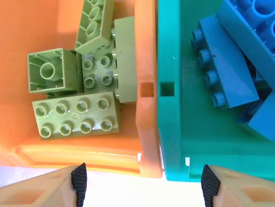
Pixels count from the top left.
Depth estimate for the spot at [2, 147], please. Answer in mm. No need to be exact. 141 millimetres
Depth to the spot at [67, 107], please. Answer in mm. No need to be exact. 147 millimetres
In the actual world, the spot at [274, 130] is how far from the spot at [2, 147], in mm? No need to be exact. 185 millimetres
